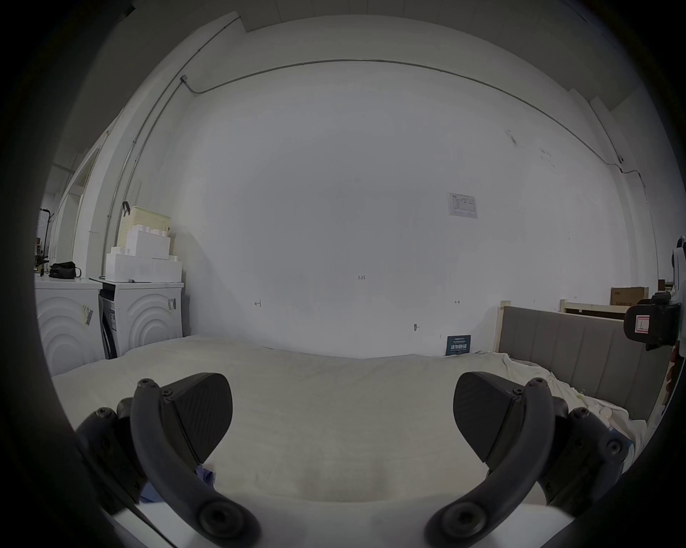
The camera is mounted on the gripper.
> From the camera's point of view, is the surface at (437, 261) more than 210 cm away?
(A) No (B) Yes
A
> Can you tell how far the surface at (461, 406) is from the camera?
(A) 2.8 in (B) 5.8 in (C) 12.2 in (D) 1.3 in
A
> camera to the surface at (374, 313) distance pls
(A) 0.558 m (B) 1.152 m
B
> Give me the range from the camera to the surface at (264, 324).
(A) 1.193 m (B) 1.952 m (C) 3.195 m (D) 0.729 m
A
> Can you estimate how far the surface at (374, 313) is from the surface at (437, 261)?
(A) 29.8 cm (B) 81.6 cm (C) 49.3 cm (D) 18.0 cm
C
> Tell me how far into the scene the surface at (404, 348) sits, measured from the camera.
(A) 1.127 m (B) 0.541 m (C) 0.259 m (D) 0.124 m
A
